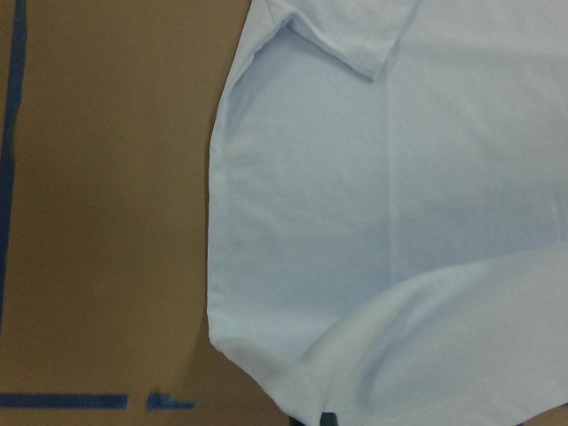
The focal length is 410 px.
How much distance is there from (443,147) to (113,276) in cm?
26.9

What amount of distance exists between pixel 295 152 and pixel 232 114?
0.181ft

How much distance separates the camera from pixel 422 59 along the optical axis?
1.081 ft

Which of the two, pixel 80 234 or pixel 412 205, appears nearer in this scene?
pixel 80 234

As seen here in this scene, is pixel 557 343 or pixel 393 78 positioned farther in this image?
pixel 393 78

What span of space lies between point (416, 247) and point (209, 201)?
0.16 metres

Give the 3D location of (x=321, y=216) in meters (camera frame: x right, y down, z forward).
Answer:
(0.028, 0.000, 0.314)

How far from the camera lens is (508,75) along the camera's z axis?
339mm

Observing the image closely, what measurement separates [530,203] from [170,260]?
0.947 ft

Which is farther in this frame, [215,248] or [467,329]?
[215,248]

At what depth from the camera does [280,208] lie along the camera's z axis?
31.0cm

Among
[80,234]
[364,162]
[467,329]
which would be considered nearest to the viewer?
[467,329]

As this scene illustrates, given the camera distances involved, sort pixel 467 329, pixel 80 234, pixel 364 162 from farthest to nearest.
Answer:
1. pixel 364 162
2. pixel 80 234
3. pixel 467 329

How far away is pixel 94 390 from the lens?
0.944ft

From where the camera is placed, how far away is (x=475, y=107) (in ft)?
1.10

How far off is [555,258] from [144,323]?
0.32m

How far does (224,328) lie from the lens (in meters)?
0.30

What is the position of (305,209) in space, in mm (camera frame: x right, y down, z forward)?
(16, -5, 313)

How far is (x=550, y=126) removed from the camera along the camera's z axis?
34.2 cm

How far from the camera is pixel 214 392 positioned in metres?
0.30

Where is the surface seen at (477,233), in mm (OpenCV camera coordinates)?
(155, 15, 330)

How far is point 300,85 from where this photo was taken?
12.43 inches

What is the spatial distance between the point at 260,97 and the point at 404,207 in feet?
0.46
